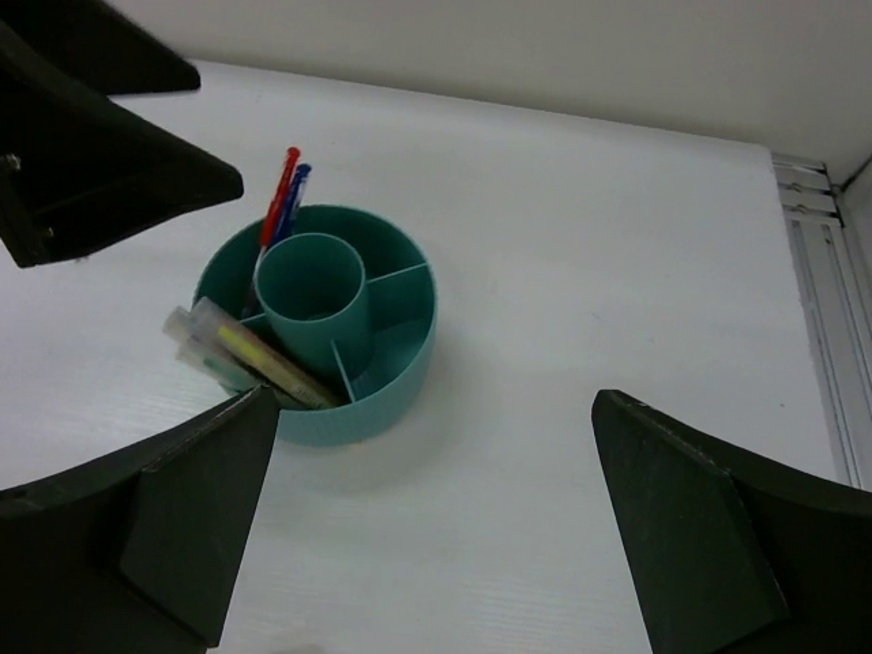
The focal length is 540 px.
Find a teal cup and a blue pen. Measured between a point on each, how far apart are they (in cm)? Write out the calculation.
Teal cup: at (309, 279), depth: about 35.0 cm
Blue pen: at (297, 184), depth: about 33.7 cm
Difference across the image: about 5.9 cm
Depth difference = 35.0 - 33.7 = 1.3 cm
Distance = sqrt(difference across the image^2 + depth difference^2) = sqrt(5.9^2 + 1.3^2) = 6.0 cm
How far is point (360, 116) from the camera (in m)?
0.537
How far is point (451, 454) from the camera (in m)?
0.379
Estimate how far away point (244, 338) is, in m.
0.304
